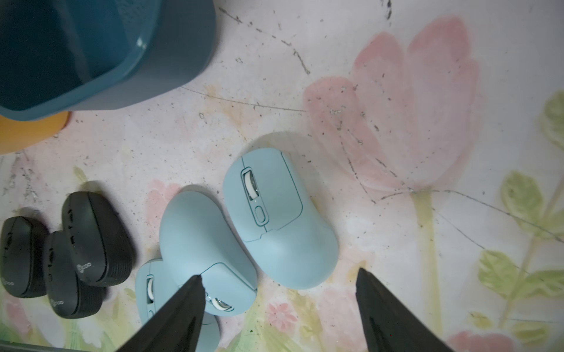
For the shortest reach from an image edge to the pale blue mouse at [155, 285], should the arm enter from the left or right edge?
left
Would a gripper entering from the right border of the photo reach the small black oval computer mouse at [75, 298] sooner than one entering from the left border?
no
